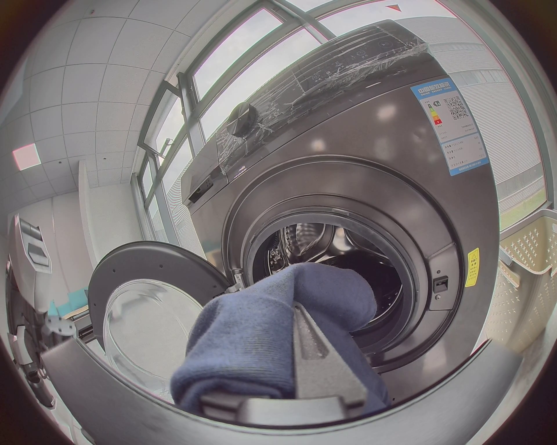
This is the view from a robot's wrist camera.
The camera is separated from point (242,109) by 20 centimetres.
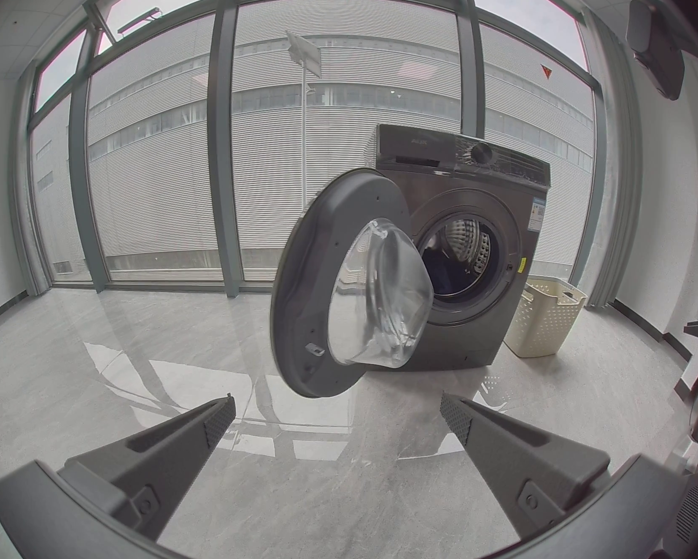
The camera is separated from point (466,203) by 58 centimetres.
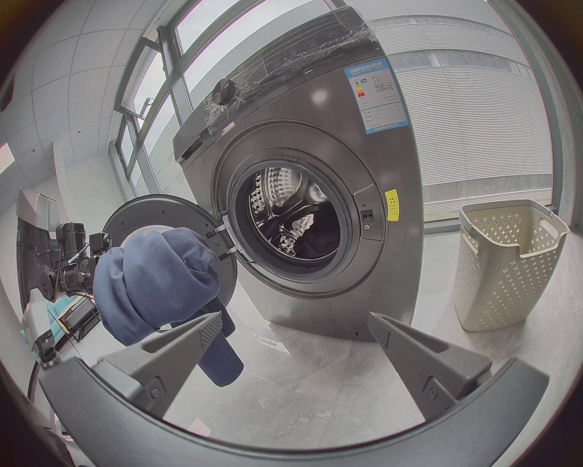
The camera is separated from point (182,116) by 105 centimetres.
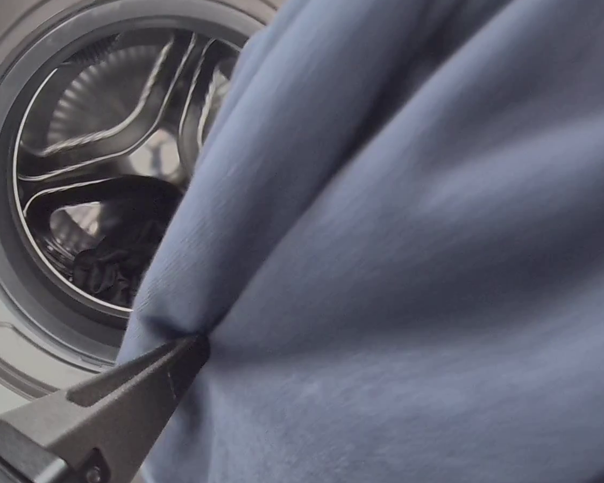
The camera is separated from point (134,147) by 39 centimetres.
